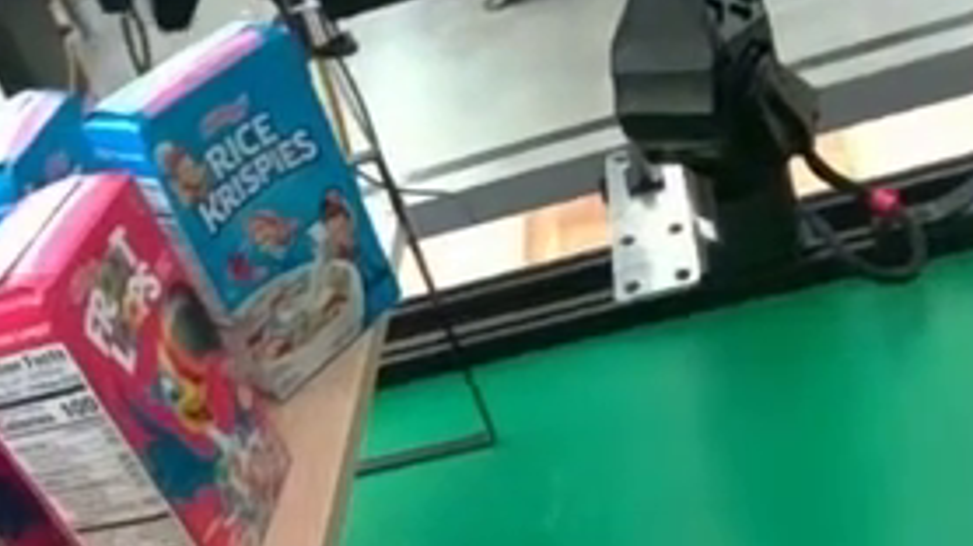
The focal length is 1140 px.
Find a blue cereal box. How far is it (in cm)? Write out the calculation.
Position in the image: (211, 124)
Edge pixels: (168, 62), (363, 331)
Apparent span = sqrt((363 - 168)^2 + (331 - 62)^2) = 332 px
Physical span ≈ 12.7 cm
Distance from the camera = focal length * physical span / apparent span = 1140 * 12.7 / 332 = 43.6 cm
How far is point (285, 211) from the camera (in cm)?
42.4
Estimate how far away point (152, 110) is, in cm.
38.5
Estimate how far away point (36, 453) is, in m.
0.325
